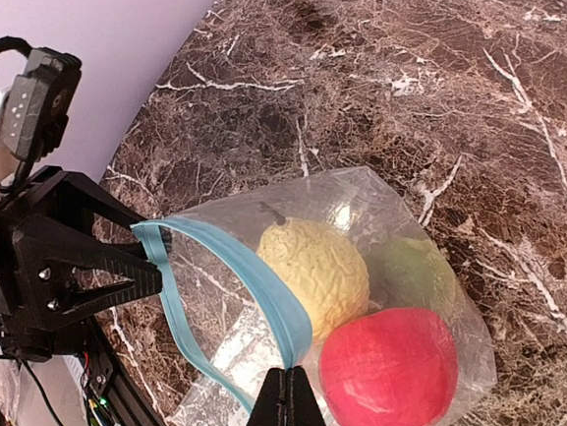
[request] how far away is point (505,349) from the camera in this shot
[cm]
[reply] Around 20 cm
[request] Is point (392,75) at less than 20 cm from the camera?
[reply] Nope
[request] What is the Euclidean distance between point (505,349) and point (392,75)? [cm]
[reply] Around 27 cm
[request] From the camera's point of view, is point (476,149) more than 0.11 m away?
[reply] Yep
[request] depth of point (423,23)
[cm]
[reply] Around 31 cm
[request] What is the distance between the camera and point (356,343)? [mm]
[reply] Around 150 mm
